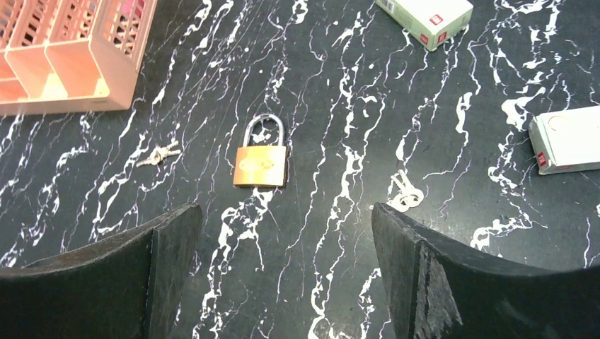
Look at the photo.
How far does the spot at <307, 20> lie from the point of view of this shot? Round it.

18 inches

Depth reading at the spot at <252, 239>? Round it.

15 inches

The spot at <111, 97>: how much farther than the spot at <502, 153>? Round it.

5 inches

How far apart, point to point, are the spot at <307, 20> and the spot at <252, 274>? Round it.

14 inches

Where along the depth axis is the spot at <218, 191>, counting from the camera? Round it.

16 inches

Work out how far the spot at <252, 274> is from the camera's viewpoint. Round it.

14 inches

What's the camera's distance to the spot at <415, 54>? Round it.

15 inches

